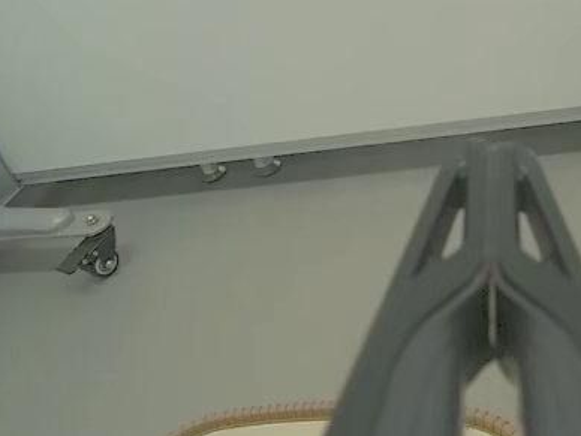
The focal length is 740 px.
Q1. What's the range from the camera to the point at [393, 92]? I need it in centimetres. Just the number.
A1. 90.8

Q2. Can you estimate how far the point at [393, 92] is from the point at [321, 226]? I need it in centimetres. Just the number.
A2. 19.4

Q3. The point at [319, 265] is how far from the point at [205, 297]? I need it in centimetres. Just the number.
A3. 13.9

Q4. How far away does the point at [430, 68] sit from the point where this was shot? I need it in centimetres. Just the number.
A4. 87.0

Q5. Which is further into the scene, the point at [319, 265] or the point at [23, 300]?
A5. point at [23, 300]

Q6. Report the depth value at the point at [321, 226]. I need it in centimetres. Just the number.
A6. 96.0

